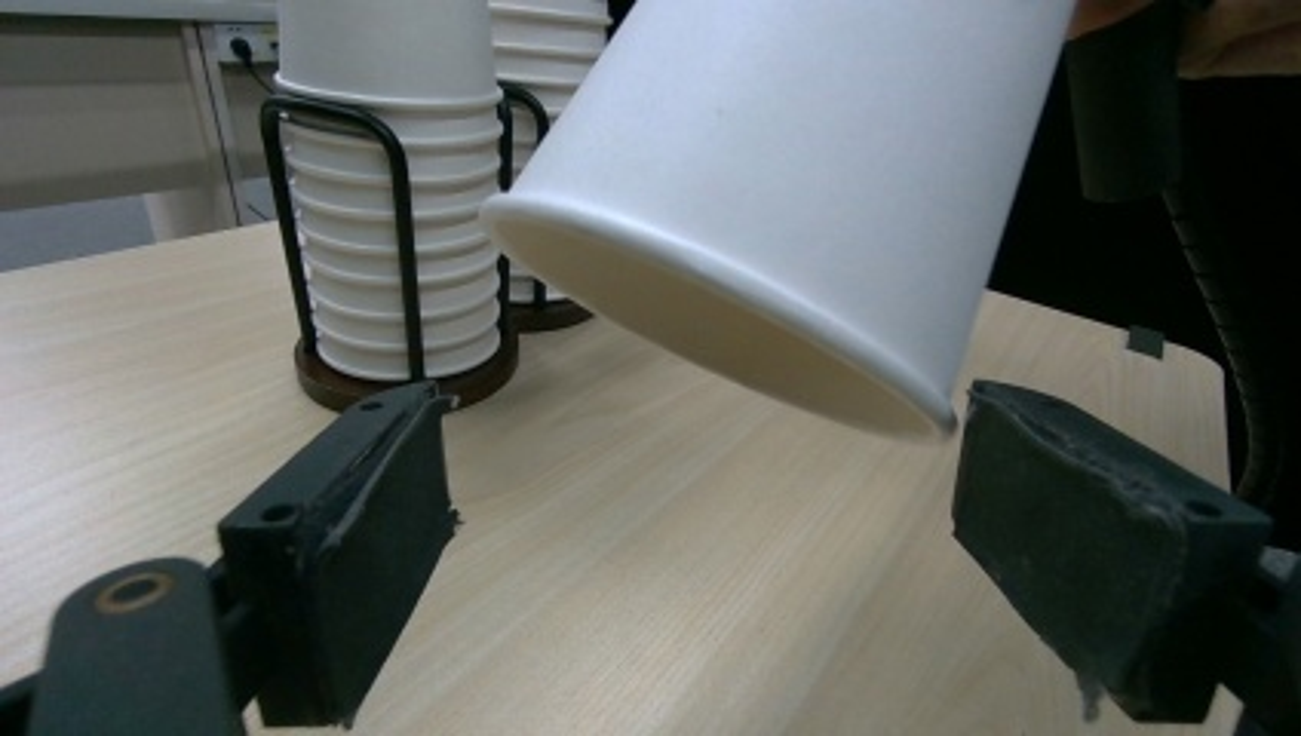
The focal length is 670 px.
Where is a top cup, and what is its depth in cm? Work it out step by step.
Position in the image: (375, 53)
Edges: (280, 55), (492, 55)
Size in the image = 492 - 280 = 212 px
Real size ≈ 7.3 cm
Depth = focal length * real size / size in the image = 670 * 7.3 / 212 = 23.1 cm
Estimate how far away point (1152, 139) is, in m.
0.174
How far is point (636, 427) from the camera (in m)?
0.299
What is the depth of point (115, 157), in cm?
119.1
